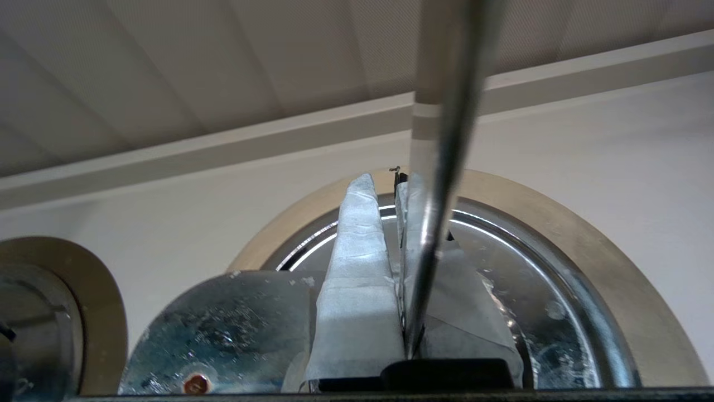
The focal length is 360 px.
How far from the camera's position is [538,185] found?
0.854 ft

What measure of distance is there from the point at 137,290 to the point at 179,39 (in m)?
0.19

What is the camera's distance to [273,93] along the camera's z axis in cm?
29.1

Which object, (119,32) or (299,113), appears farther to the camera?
(299,113)

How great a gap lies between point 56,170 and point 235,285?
0.21 m

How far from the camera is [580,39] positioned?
26.5cm

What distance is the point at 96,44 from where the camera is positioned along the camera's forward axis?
233 mm

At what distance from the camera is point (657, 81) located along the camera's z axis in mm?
282

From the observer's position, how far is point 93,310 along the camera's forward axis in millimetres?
270

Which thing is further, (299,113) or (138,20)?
(299,113)

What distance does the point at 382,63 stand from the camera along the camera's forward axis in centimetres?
27.5

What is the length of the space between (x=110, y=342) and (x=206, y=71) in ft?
0.68

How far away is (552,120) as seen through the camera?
28.3 centimetres

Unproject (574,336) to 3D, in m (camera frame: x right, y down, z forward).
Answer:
(0.124, 0.078, 0.206)

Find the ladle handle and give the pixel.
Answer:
[446,139]

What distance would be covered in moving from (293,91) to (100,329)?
0.758ft

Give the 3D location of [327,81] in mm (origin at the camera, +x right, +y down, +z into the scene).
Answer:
(-26, -96, 286)
